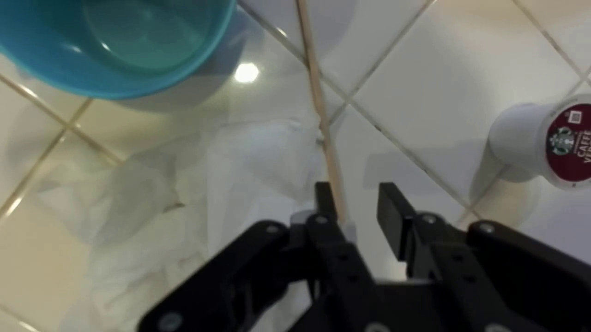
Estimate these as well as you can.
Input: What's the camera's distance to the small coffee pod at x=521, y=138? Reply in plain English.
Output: Roughly 187 mm from the viewpoint.
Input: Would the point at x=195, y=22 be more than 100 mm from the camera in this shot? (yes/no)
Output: yes
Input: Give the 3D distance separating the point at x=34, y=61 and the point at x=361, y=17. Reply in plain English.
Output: They're about 157 mm apart.
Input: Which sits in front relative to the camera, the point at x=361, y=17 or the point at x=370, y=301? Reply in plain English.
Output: Pretty sure it's the point at x=370, y=301.
